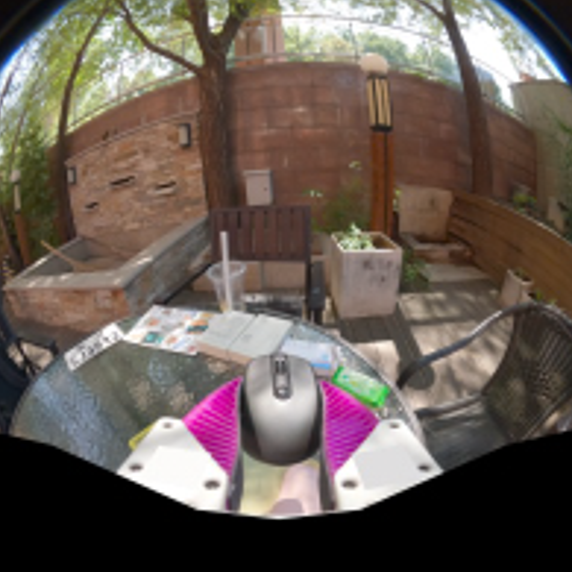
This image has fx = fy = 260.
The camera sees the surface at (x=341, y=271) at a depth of 165 cm.
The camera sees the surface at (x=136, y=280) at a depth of 163 cm.
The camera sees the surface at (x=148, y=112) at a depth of 262 cm.
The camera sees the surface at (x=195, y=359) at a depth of 46 cm.
